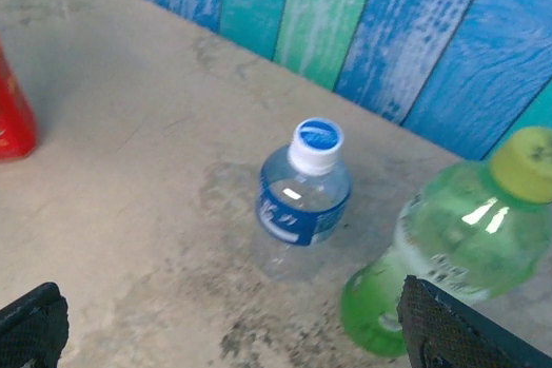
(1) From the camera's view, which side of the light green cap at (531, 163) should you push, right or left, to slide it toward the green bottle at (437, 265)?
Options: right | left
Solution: right
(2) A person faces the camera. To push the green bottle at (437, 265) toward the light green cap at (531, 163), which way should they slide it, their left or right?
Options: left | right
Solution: left
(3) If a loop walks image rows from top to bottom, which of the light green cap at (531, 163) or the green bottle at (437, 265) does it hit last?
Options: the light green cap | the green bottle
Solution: the green bottle
